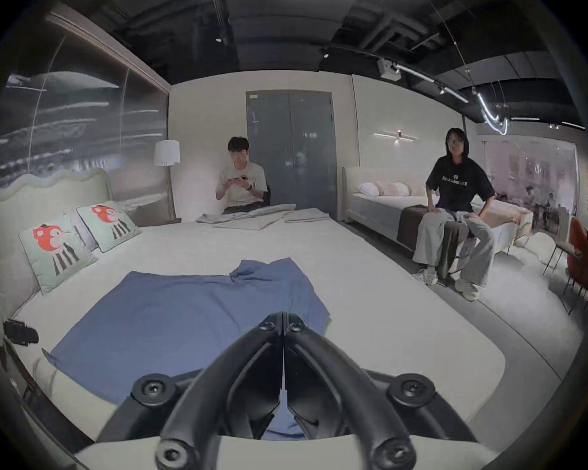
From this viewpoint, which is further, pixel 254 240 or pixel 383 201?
pixel 383 201

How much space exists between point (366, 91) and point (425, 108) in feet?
5.25

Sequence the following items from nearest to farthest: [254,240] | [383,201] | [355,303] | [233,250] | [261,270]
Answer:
1. [355,303]
2. [261,270]
3. [233,250]
4. [254,240]
5. [383,201]

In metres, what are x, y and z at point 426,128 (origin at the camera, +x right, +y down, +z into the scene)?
(2.919, -2.320, 2.918)

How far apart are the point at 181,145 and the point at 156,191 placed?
2.982 feet

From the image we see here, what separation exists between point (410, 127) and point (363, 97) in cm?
117.3

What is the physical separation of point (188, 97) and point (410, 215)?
3.65m

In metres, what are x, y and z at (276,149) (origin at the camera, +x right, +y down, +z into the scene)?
(-0.271, -1.363, 2.745)

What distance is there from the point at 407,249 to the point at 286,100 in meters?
2.80

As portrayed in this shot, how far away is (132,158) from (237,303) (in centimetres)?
239.9

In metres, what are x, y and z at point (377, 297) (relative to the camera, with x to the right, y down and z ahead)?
(0.210, 0.155, 0.415)

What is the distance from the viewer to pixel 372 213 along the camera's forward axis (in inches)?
88.63

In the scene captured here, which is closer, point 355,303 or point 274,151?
point 355,303

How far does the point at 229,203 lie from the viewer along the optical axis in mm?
1701

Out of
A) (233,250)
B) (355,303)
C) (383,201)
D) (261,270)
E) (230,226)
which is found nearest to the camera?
(355,303)

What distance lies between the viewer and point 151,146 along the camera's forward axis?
1933mm

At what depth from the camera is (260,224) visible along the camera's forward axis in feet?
3.60

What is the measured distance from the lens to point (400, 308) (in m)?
0.37

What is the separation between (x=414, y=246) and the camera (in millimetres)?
1449

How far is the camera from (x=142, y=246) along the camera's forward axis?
81.8 centimetres

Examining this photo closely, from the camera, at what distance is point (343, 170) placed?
2.88 m

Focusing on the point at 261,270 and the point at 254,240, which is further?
the point at 254,240

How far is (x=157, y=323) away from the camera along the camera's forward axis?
0.32 metres
